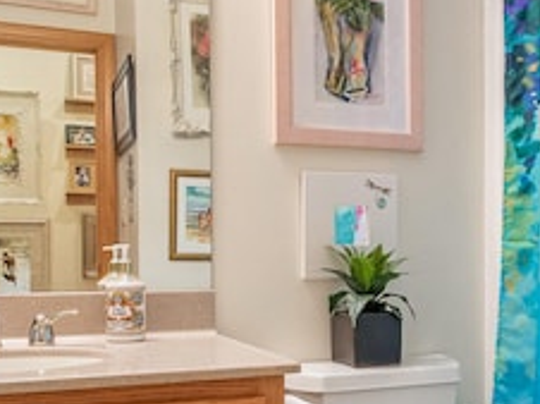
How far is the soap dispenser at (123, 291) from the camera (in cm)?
146.7
